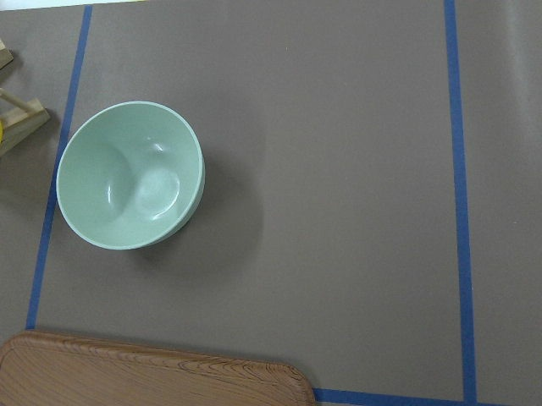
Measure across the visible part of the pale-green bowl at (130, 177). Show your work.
True span ~ 13.3 cm
Opposite edges: (57, 199), (201, 151)
Span in pixels = sqrt((201 - 57)**2 + (199 - 151)**2) = 152 px
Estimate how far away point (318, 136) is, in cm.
38.2
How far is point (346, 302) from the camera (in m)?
0.342
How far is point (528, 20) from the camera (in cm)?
37.7
